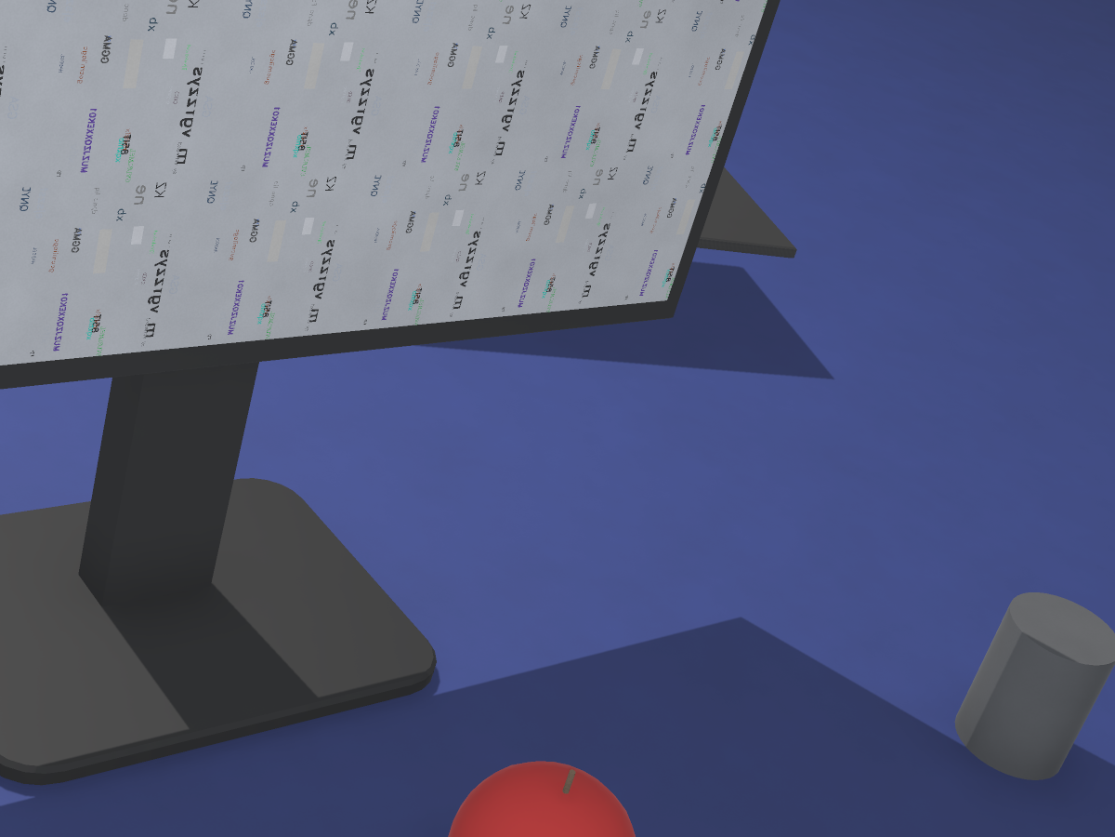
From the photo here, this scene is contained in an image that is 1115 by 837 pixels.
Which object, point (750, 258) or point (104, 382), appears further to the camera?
point (750, 258)

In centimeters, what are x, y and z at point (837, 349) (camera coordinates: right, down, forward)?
(20.0, -4.9, 130.1)

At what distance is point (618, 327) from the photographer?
1234mm

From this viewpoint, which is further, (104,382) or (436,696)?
(104,382)

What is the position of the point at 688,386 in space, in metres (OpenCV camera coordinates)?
(0.086, -0.021, 1.186)

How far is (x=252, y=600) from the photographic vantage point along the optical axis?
851 mm

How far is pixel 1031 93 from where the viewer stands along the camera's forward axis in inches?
80.55

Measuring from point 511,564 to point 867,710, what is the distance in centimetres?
19.7

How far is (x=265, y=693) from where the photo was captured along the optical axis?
31.35 inches

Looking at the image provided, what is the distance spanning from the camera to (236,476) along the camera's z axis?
3.131 feet

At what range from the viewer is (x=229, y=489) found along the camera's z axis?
2.706 ft

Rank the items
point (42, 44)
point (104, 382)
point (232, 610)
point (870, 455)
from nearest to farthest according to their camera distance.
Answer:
point (42, 44) < point (232, 610) < point (104, 382) < point (870, 455)

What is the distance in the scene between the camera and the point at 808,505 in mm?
1093

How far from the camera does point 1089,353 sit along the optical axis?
1.422m

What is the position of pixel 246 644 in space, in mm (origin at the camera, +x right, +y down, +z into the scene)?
(-140, 102, 821)

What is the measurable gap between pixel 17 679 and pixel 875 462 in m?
0.595

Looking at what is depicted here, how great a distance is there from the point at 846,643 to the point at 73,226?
48.3cm

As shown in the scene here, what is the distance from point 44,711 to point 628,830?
246 millimetres

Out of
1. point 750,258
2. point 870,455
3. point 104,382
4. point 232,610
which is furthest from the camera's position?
point 750,258

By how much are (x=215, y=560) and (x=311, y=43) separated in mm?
260

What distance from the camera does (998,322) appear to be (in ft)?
4.685

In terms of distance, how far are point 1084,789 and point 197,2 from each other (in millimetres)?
580
